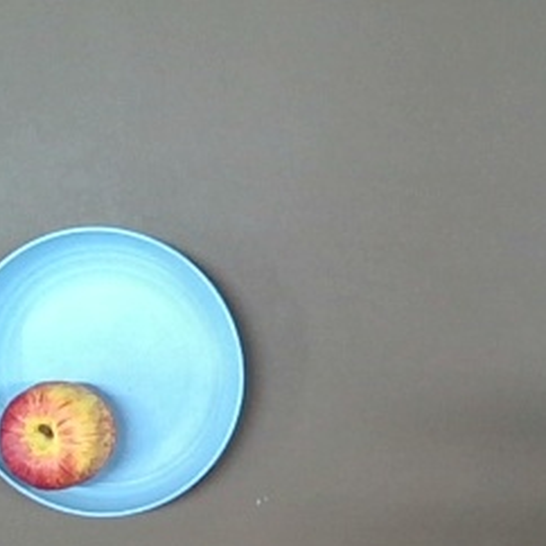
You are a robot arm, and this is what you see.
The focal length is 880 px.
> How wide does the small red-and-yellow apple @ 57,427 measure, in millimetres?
73 mm.
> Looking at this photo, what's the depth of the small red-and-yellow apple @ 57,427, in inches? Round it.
22 in.
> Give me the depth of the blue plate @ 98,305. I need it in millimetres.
611 mm.
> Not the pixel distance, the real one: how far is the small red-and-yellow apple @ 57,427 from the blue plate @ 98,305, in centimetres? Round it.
10 cm.
